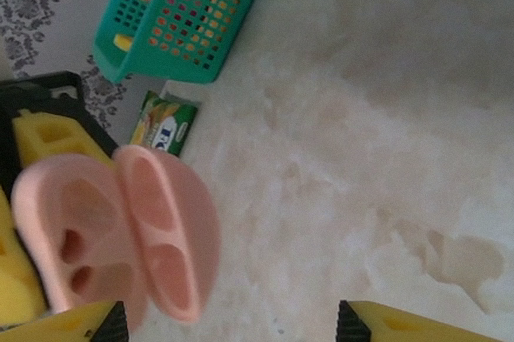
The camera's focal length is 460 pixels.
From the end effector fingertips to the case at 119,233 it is 4cm.
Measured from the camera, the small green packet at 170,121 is 53cm away.
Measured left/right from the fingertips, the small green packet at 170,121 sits 7cm to the left.
